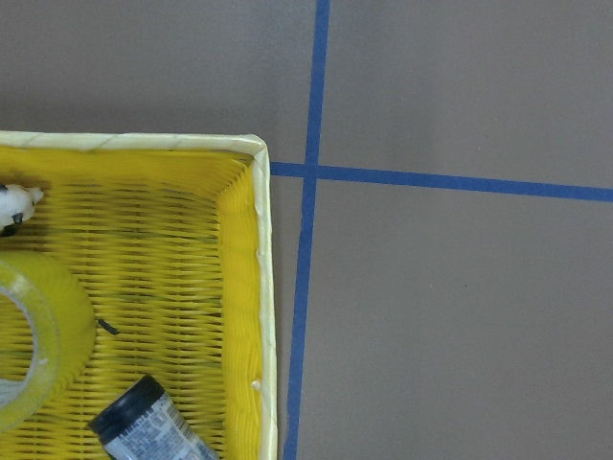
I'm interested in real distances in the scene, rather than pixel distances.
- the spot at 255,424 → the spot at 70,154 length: 20 centimetres.
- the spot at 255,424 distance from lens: 27 centimetres.
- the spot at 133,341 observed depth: 32 centimetres.
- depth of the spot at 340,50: 34 centimetres.
